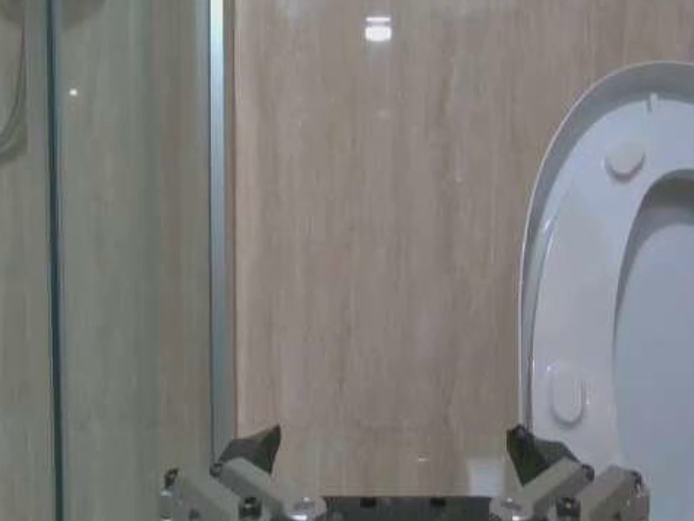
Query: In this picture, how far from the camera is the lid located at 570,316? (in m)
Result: 0.456 m
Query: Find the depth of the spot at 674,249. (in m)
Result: 0.501 m
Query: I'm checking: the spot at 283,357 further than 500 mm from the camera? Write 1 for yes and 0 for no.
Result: 1
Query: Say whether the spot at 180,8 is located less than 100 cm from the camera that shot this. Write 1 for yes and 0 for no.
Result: 1
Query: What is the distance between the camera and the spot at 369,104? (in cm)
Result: 77.8 cm
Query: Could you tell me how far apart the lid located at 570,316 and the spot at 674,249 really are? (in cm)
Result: 15.4 cm
